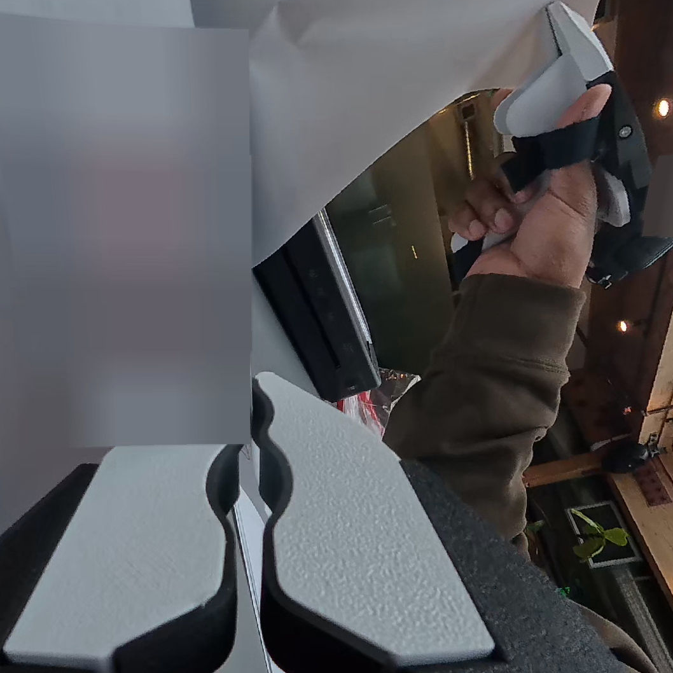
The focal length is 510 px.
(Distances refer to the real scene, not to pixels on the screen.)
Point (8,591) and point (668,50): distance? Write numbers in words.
Five hundred nine centimetres
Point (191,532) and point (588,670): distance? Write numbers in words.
Six centimetres
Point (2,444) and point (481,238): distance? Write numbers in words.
Thirty-five centimetres
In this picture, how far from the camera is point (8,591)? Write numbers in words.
Six centimetres
